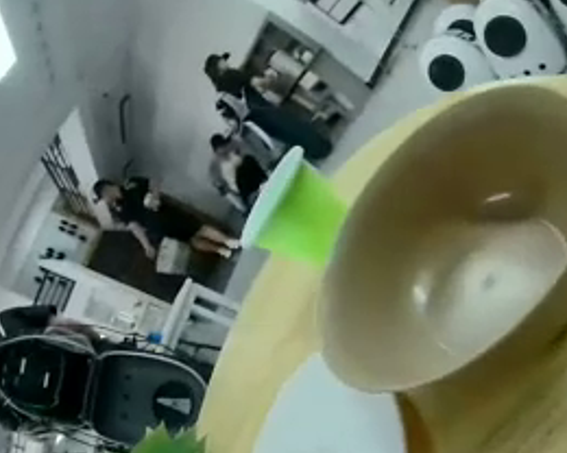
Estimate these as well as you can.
Depth to the surface at (284, 310), please.
(1) 0.33 m
(2) 0.61 m
Answer:
(1) 0.33 m
The surface at (321, 160) farther than the surface at (411, 53) by?
(1) 1.12 m
(2) 0.64 m
(3) 1.95 m
(4) 0.37 m
Answer:
(2) 0.64 m
what is the distance from camera to the surface at (105, 103) minus the distance to the surface at (369, 136)
(1) 3.52 m
(2) 1.95 m
Answer:
(2) 1.95 m
Is the surface at (155, 94) nearer to the camera than the surface at (240, 81), or the other way round?
(1) the surface at (240, 81)
(2) the surface at (155, 94)
Answer:
(1) the surface at (240, 81)
